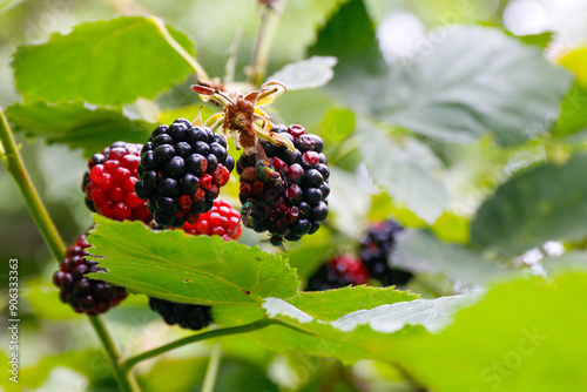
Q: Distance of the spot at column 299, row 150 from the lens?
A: 17.6 cm
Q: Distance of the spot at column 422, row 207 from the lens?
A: 23.7 cm
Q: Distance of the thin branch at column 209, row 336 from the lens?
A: 18.1 cm
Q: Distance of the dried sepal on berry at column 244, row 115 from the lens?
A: 17.6 cm
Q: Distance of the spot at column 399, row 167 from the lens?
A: 25.3 cm
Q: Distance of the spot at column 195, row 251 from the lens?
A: 15.7 cm
